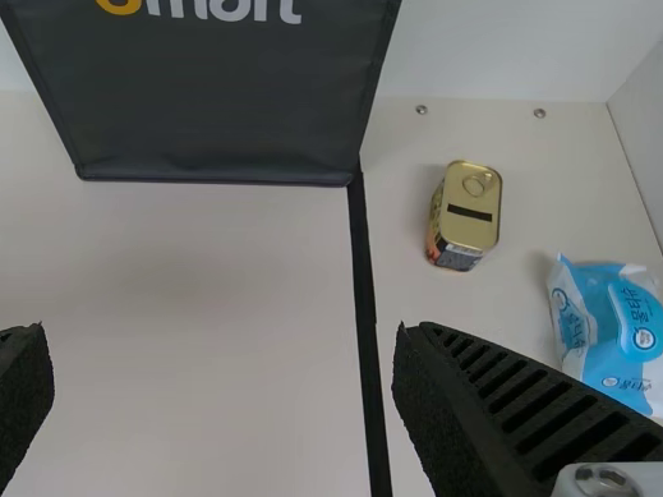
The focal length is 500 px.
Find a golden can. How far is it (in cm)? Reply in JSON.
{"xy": [466, 203], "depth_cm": 47.5}
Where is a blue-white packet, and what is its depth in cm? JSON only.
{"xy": [606, 307], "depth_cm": 42.2}
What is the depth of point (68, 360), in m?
0.452
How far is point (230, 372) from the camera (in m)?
0.451
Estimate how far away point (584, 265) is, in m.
0.505
